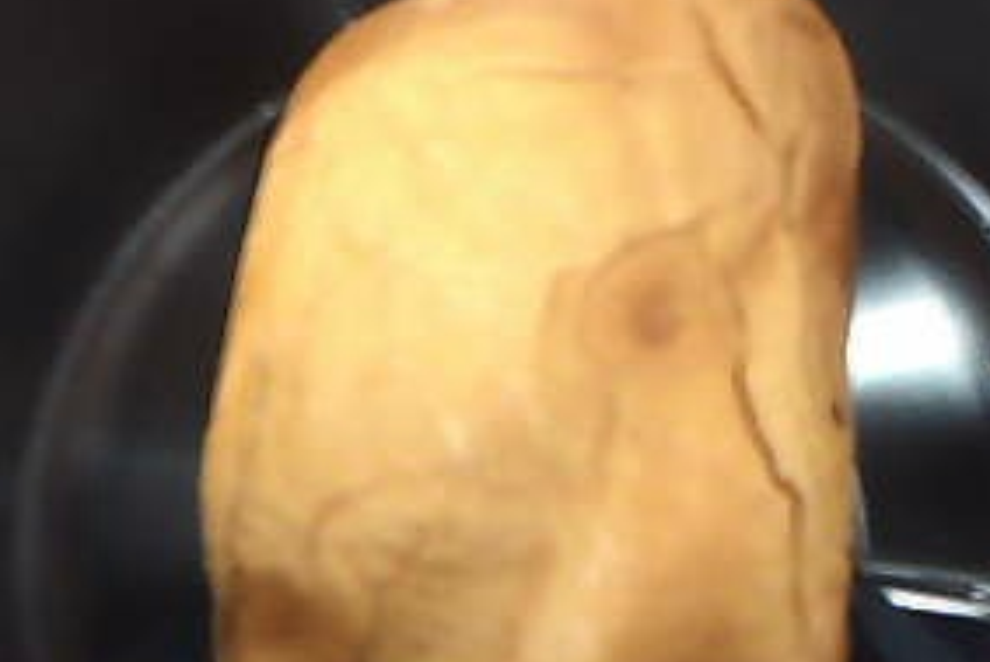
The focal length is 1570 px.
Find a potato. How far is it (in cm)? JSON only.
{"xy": [533, 537], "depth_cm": 9.5}
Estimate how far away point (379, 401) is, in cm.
9.9
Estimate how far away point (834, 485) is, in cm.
10.2
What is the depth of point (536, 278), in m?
0.10
